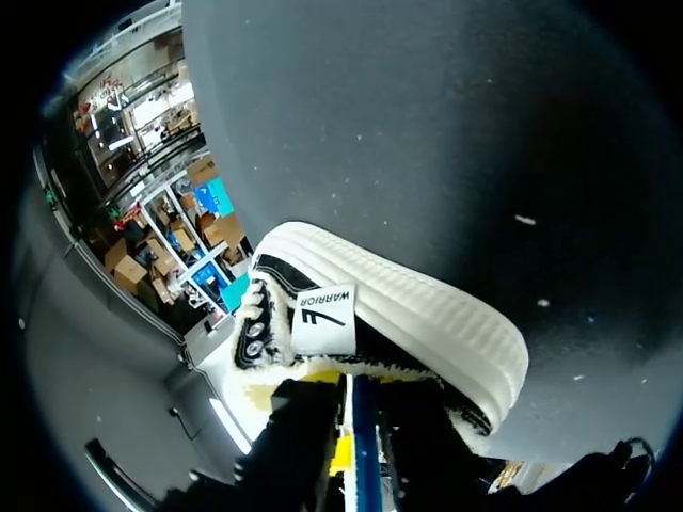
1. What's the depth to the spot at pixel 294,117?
9.9 cm
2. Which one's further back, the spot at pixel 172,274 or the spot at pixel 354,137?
the spot at pixel 172,274
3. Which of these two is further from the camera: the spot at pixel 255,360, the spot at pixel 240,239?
the spot at pixel 240,239
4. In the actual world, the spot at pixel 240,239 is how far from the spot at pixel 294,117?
160.6 cm
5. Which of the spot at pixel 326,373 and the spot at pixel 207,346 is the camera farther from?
the spot at pixel 207,346
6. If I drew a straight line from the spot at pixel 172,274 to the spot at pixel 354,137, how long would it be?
335.3 cm
